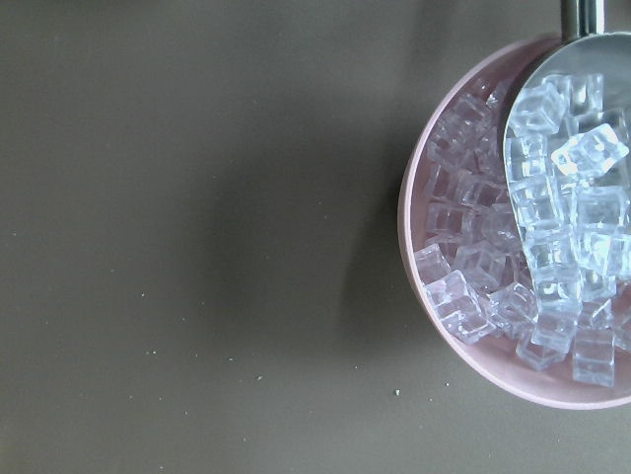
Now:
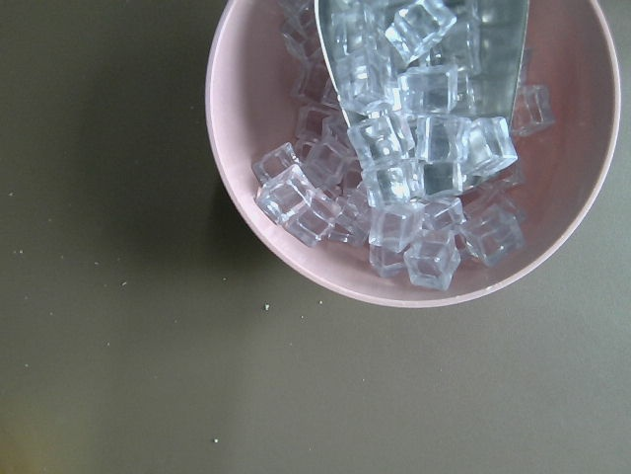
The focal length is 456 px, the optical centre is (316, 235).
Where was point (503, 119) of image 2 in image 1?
out of view
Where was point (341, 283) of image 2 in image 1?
[526, 389]
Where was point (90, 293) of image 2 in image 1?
[225, 390]
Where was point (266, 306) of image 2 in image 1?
[397, 391]
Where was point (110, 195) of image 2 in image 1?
[243, 290]
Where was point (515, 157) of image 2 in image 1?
out of view
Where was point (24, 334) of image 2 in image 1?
[158, 436]
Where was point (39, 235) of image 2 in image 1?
[173, 334]
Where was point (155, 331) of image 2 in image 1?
[290, 423]
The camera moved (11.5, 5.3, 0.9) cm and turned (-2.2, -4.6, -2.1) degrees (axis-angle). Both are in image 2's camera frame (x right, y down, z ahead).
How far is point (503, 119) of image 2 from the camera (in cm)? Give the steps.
Same point in image 1: out of view, so can't triangulate
Depth ~ 22.6 cm
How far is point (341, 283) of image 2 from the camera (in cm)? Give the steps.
Same point in image 1: (526, 389)
Lens distortion: small
Corrected for the turn = (526, 389) rotated by (2.2, 4.6, 2.1) degrees = (563, 384)
Parallax in x = 563 - 341 = 222 px
Pixels from centre = 563 - 316 = 247 px
Depth = (focal length * move right - pixels from centre * move ahead) / parallax = (456 * 11.5 - 247 * 0.9) / 222 = (5244 - 222.3) / 222 = 5021.7 / 222 = 22.6 cm
